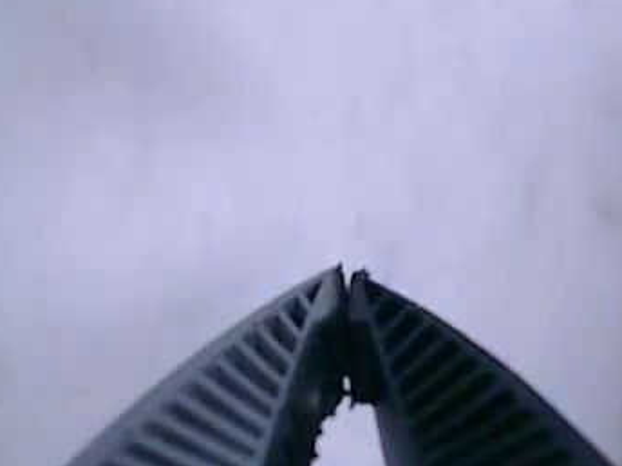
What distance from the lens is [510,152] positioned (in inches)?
6.51

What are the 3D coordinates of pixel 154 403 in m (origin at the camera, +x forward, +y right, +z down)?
(0.102, -0.018, 0.020)

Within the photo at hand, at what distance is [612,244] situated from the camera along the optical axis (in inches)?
6.79

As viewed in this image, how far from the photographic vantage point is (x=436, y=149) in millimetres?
166

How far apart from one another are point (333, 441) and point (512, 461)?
113mm

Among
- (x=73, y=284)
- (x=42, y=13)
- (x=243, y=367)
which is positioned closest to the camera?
(x=243, y=367)

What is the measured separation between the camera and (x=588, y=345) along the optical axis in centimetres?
18.4

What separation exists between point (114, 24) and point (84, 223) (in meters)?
0.04

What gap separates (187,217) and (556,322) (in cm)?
8.5

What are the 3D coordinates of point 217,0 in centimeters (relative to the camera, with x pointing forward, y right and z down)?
(15.7, -1.8, -4.5)

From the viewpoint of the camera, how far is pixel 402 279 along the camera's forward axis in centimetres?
18.0

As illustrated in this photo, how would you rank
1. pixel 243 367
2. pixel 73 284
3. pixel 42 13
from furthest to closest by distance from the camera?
pixel 73 284
pixel 42 13
pixel 243 367

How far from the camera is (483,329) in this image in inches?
7.26

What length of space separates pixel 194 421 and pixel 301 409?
0.01m

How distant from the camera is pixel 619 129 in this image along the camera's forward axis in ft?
0.53

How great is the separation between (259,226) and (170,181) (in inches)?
0.82

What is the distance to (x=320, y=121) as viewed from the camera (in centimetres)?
16.6

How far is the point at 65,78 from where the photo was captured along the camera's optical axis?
167 mm

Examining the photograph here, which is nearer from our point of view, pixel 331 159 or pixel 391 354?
pixel 391 354

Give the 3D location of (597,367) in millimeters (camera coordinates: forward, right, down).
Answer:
(186, 66, 31)

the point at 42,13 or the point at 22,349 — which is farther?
the point at 22,349

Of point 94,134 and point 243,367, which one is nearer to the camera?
point 243,367

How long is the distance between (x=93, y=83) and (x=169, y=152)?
0.02 metres
